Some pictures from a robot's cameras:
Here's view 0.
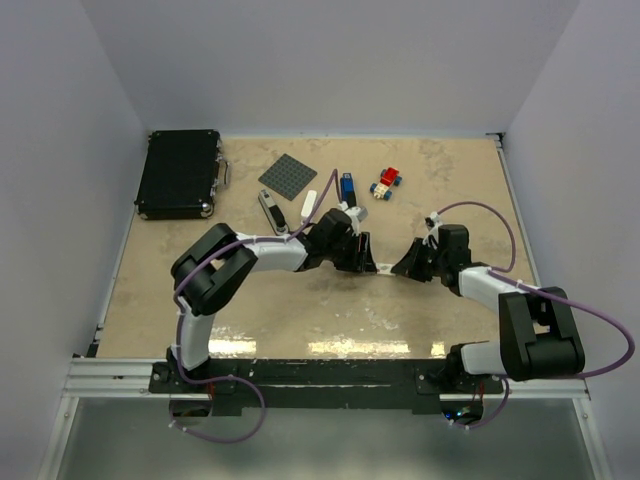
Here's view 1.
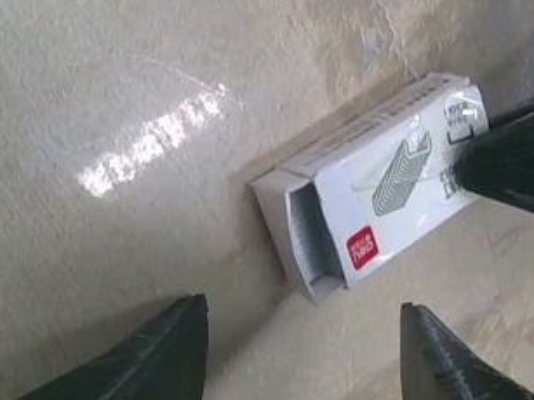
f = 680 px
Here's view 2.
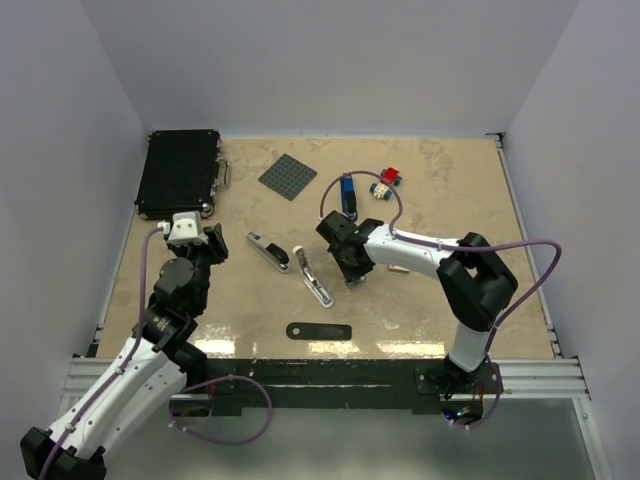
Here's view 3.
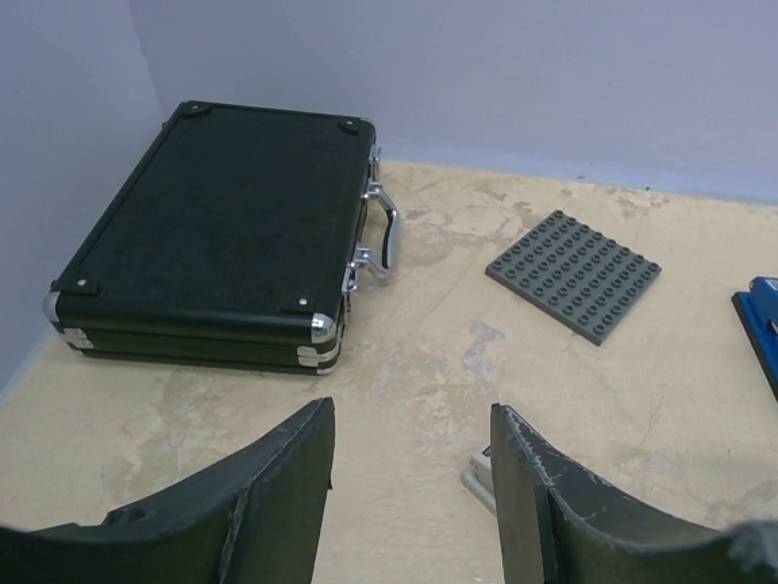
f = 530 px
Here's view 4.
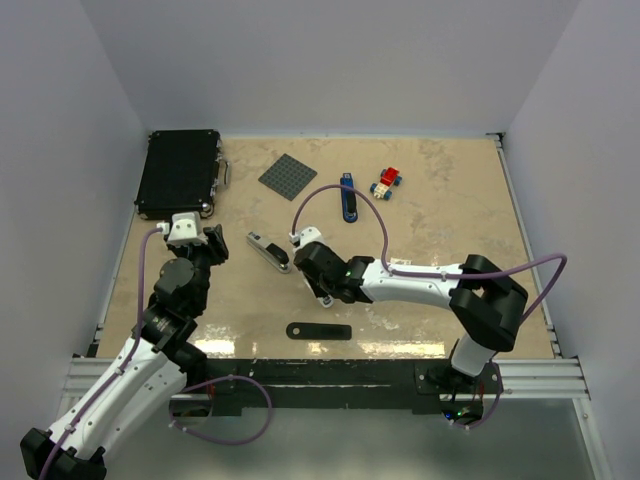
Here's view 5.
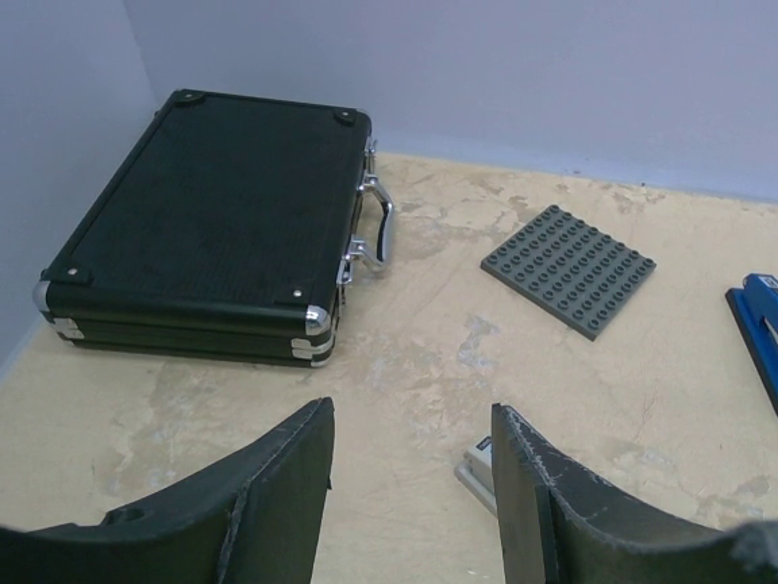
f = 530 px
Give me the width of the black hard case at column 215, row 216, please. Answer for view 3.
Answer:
24.4 cm.
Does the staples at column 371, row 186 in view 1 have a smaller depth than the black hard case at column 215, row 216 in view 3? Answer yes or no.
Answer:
Yes.
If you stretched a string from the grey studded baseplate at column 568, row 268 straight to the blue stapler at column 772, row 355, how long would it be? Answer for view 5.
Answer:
19.4 cm.
